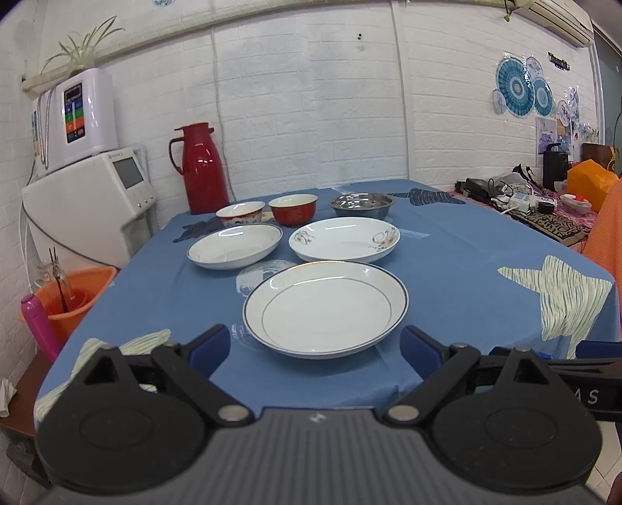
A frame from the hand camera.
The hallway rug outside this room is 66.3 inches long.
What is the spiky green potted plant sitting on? The plant is on top of the white appliance mounted on the wall.
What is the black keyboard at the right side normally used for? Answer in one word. Typing
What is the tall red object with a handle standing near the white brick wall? It is a red jug.
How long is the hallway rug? 66.3 inches
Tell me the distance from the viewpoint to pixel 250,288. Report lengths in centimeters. Approximately 40.8 cm
